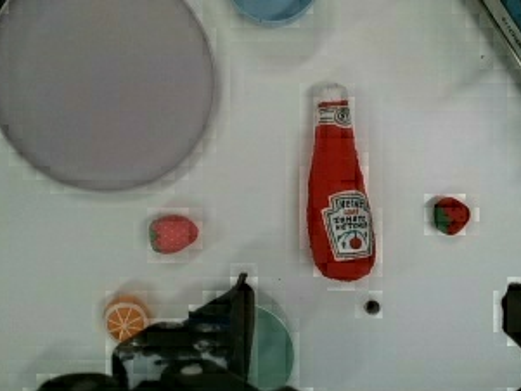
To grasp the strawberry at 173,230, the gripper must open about 1.9 inches.
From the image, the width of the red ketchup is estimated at 2.2 inches.
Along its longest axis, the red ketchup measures 7.7 inches.
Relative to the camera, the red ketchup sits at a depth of 21.3 inches.
